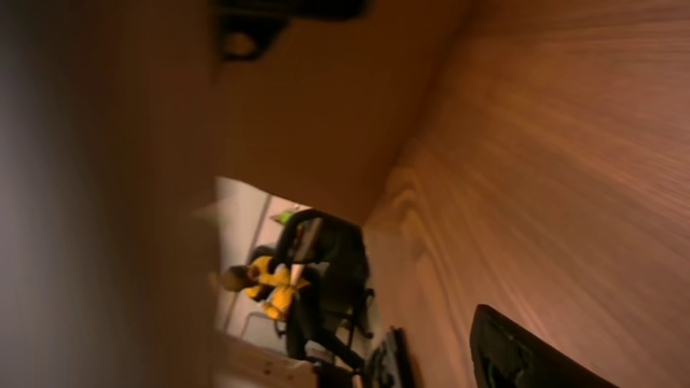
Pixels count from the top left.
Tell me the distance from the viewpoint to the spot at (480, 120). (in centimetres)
53.9 centimetres

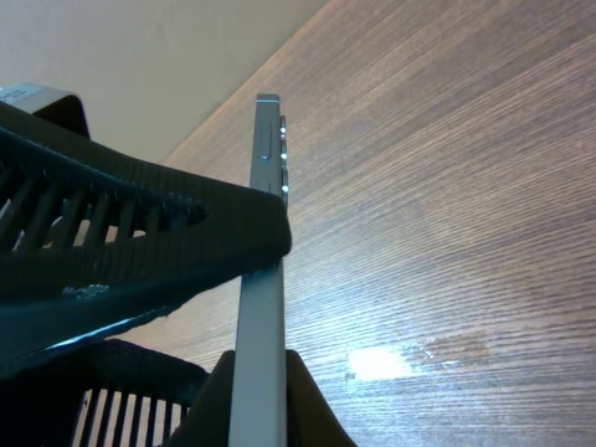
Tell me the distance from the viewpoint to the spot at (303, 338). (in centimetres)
30.3 centimetres

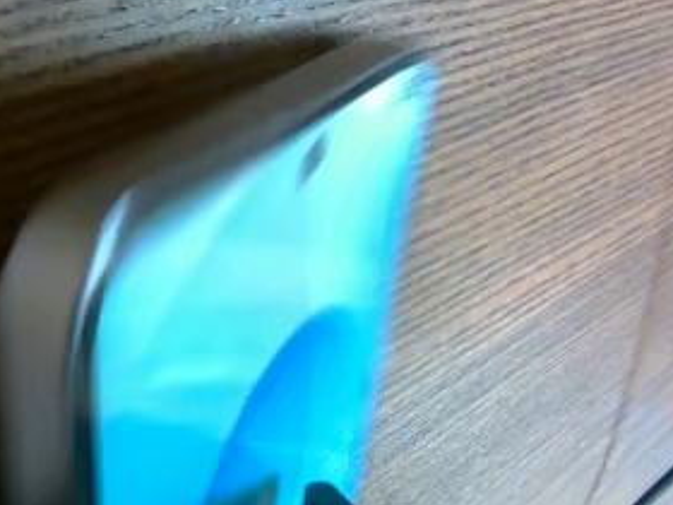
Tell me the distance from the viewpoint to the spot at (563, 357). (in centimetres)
20.9 centimetres

